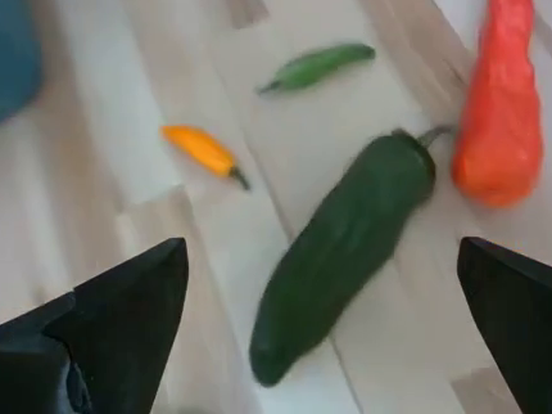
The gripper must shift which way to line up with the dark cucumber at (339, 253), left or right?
Right
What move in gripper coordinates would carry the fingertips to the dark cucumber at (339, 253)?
0.014 m to the right; 0.035 m down; 0.066 m forward
